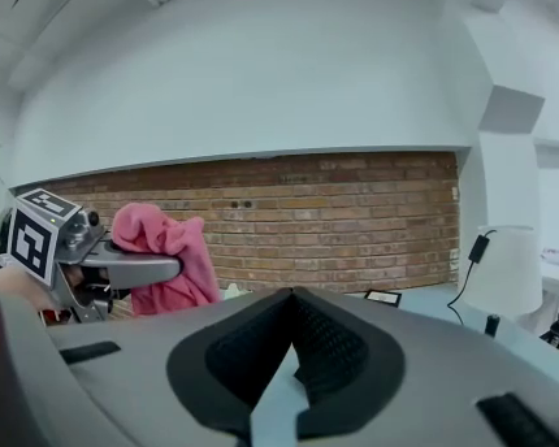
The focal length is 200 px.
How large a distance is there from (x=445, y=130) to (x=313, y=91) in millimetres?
596

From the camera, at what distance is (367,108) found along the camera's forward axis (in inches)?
25.68

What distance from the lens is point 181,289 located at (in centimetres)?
20.3

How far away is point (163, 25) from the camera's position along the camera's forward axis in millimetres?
779

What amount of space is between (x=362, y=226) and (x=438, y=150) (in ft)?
1.634

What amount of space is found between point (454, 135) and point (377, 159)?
36.4 centimetres

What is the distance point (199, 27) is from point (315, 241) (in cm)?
132.3

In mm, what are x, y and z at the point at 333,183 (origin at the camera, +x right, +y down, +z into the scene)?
(243, -176, 847)

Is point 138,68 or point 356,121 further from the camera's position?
point 138,68

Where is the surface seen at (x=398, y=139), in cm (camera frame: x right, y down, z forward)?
(47.4, -32.2, 64.7)

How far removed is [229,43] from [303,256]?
3.655 feet

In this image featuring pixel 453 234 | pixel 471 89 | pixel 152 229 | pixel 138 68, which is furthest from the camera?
pixel 138 68

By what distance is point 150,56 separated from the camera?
81.6 cm

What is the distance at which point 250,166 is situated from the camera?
2.997ft

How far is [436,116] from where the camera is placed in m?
0.596

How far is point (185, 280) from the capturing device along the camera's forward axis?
8.23 inches

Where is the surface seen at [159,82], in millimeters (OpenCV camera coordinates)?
(-683, -733, 817)

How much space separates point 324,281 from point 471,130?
37.56 inches

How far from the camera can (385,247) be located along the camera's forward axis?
0.830 metres

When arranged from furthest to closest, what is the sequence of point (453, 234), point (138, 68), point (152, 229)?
point (138, 68)
point (453, 234)
point (152, 229)

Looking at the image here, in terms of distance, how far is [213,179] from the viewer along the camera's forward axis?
95.7cm

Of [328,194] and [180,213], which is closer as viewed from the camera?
[328,194]

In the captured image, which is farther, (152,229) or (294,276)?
(294,276)
